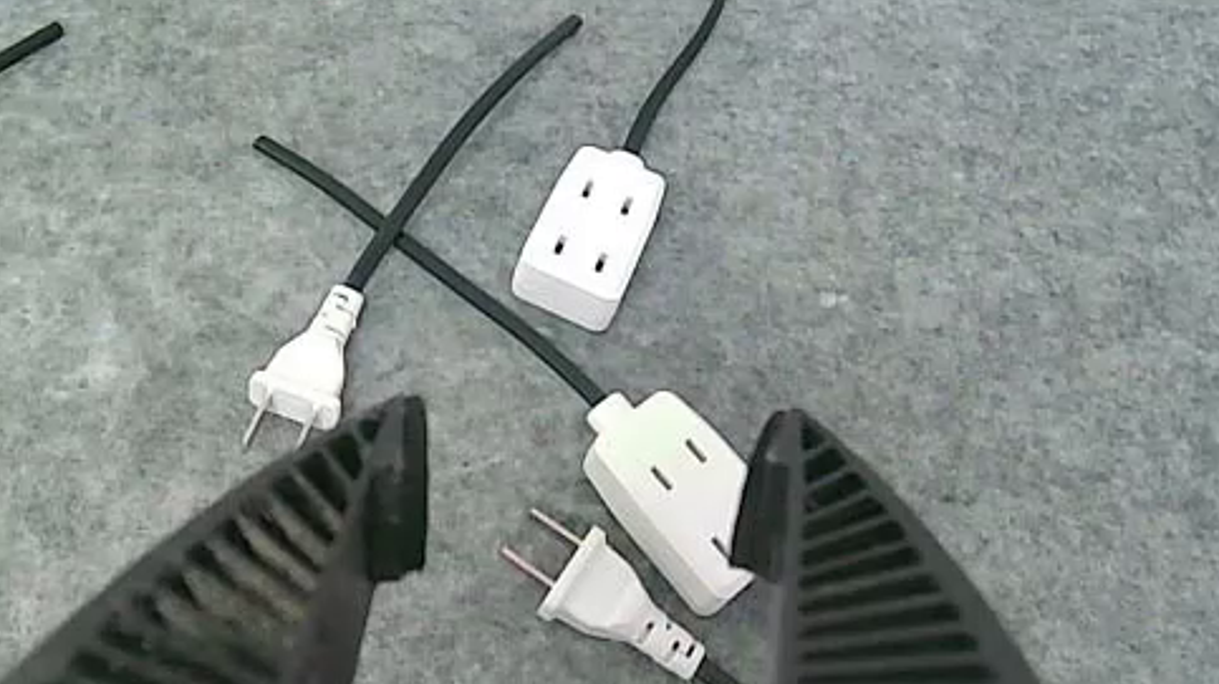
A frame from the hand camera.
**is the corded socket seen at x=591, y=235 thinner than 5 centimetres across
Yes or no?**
Yes.

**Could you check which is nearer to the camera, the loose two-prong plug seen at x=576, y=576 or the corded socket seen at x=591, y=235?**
The loose two-prong plug.

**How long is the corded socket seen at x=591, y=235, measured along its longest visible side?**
5.2 centimetres.

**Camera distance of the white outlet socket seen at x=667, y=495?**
27.4 centimetres.

